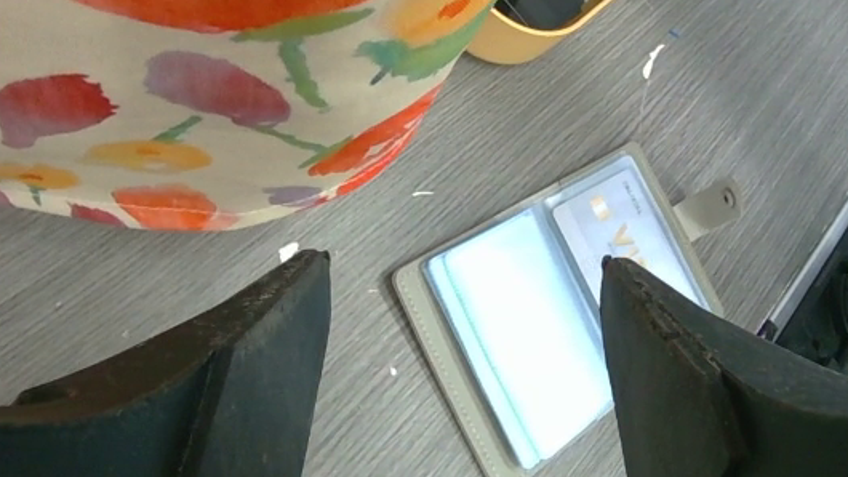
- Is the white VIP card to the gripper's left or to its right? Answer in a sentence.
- Relative to the end effector, the white VIP card falls on the right.
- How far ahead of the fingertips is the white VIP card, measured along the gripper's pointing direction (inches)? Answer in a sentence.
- To be level with the white VIP card, the gripper must still advance 4.7 inches.
